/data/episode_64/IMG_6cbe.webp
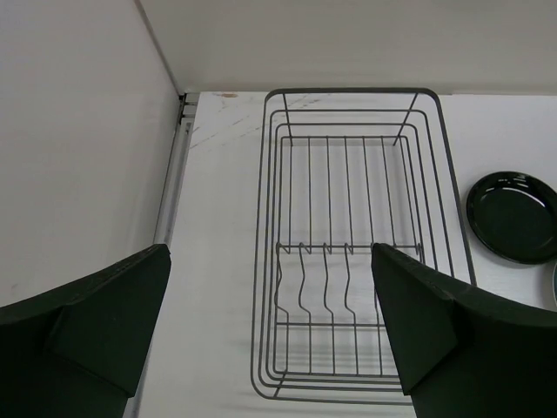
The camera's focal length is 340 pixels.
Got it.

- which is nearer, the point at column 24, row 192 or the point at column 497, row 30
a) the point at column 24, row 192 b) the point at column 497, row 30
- a) the point at column 24, row 192
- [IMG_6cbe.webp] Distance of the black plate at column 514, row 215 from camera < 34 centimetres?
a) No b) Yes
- a) No
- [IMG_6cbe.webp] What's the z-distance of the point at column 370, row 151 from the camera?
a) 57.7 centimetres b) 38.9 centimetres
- a) 57.7 centimetres
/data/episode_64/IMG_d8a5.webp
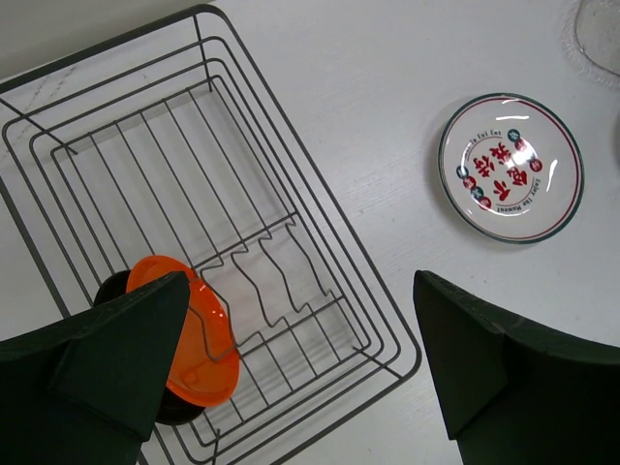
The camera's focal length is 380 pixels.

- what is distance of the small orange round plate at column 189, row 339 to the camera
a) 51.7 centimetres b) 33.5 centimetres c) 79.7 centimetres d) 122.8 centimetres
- b) 33.5 centimetres
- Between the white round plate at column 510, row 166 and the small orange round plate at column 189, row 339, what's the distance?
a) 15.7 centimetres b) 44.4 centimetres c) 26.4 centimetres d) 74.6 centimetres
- b) 44.4 centimetres
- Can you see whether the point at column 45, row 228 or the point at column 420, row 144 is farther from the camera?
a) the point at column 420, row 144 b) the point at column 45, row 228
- a) the point at column 420, row 144
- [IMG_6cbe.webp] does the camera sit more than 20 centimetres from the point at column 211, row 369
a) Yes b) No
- a) Yes
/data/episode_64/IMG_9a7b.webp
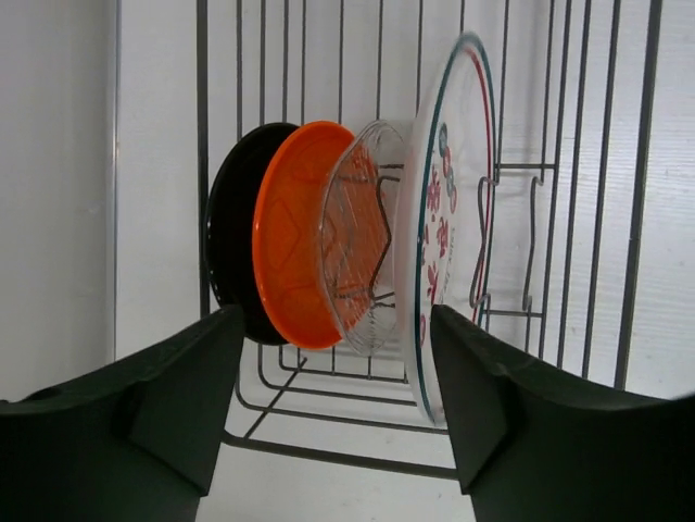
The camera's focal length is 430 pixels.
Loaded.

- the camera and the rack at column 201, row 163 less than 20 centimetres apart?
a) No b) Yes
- a) No
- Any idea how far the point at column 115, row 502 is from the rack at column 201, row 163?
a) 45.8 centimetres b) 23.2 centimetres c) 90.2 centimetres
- b) 23.2 centimetres
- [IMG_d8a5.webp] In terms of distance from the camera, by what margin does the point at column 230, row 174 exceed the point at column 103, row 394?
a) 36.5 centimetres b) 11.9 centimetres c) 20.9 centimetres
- a) 36.5 centimetres
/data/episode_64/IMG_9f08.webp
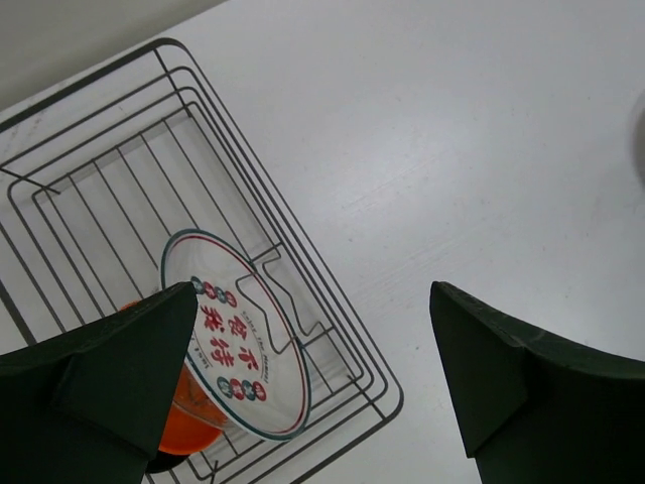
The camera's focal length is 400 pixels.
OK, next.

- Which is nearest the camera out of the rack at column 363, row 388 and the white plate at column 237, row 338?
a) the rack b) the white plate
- b) the white plate
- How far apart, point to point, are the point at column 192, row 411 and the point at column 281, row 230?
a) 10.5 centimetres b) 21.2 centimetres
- b) 21.2 centimetres
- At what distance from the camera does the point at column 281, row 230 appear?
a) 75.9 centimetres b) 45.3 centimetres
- b) 45.3 centimetres
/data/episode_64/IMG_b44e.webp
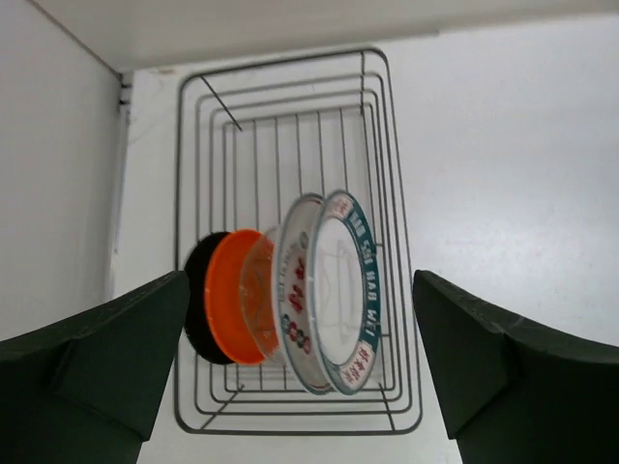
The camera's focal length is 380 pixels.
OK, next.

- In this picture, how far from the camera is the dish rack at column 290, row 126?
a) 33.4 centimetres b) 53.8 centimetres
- b) 53.8 centimetres
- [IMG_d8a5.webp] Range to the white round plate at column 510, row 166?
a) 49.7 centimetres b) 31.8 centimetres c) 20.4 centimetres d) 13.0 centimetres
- a) 49.7 centimetres
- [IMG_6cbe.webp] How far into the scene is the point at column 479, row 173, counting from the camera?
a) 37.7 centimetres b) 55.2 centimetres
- b) 55.2 centimetres
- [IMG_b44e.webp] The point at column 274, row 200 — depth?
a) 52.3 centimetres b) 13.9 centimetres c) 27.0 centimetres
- a) 52.3 centimetres
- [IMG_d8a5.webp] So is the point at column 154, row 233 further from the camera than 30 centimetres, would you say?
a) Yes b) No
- a) Yes
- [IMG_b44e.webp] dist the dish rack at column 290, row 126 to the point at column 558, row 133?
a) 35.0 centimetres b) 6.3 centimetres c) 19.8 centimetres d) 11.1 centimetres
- a) 35.0 centimetres
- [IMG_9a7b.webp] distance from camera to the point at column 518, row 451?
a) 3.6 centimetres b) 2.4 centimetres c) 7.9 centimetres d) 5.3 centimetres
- c) 7.9 centimetres
